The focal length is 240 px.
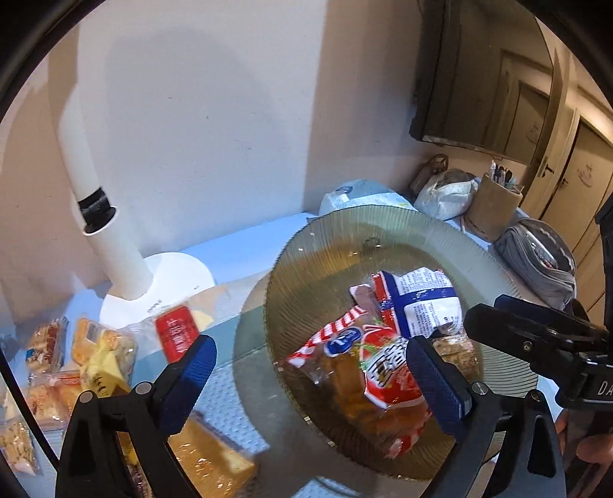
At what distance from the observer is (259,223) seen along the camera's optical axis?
0.346 m

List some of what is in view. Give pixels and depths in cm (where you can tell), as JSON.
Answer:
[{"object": "red rice-cracker packet", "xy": [387, 379], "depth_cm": 13.8}, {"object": "white-and-blue packet", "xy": [422, 303], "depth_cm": 19.9}, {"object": "grey case", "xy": [540, 257]}, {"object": "ribbed glass plate", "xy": [383, 230]}]

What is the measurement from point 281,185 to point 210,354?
10.76 inches

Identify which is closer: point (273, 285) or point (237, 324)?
point (273, 285)

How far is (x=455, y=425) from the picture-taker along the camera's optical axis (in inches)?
2.09

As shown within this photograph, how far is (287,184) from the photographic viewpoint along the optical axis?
32.6cm

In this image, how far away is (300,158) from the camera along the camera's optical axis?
307mm

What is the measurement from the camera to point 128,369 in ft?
0.515

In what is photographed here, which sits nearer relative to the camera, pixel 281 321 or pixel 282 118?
pixel 281 321

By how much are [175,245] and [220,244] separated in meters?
0.066

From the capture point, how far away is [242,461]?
4.78 inches

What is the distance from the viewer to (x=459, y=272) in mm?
249

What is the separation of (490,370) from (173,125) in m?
0.418

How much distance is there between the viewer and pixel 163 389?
62 millimetres

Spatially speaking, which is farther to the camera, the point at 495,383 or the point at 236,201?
the point at 236,201

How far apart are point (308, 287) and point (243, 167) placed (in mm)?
177

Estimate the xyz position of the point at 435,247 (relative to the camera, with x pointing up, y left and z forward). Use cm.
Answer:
(2.4, -16.0, 26.6)

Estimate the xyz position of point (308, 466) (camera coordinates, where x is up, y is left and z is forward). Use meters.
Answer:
(-0.167, 0.000, 0.143)
